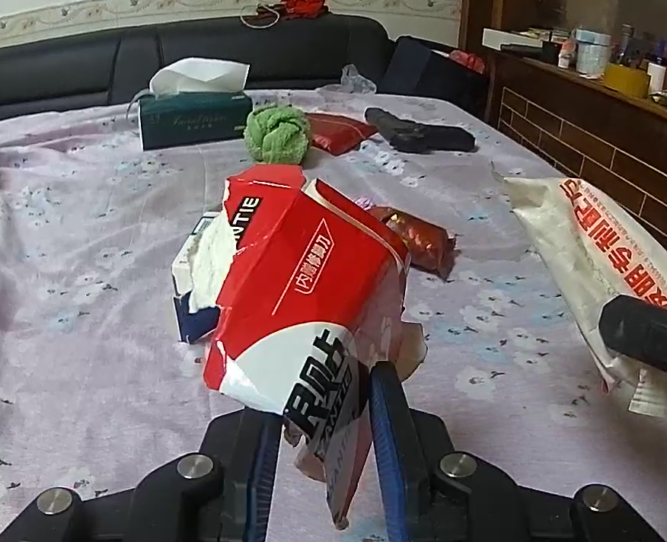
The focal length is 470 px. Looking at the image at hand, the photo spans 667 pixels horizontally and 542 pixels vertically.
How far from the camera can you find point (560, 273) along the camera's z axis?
0.511ft

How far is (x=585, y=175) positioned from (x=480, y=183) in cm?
59.5

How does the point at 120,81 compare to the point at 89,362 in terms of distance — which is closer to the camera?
the point at 89,362

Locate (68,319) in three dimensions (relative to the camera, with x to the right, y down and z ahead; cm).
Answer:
(-16.4, 3.1, 25.6)

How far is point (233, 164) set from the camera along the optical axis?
48.9cm

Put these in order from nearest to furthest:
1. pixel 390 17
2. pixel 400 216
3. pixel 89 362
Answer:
pixel 89 362 → pixel 400 216 → pixel 390 17

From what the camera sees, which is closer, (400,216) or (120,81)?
(400,216)

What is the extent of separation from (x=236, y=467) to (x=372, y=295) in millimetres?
49

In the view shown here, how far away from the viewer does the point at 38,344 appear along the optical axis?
23.3 centimetres

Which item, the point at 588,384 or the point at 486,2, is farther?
the point at 486,2

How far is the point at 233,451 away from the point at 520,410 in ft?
0.611

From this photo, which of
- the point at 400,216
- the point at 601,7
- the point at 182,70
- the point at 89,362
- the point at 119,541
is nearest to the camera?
the point at 119,541

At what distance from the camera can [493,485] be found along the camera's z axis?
6.9 centimetres

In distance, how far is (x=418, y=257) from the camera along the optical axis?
12.66 inches

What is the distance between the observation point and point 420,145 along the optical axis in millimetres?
554

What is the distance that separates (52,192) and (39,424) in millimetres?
302

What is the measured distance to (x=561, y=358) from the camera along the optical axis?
254 millimetres

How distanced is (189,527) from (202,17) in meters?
1.831

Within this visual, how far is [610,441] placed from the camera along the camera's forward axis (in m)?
0.201

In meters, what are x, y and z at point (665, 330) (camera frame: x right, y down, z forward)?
(0.098, 0.019, 0.113)

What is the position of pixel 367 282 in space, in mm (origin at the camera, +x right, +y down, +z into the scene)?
(8, 3, 106)

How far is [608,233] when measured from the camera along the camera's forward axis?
5.76 inches

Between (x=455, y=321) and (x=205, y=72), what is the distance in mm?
453
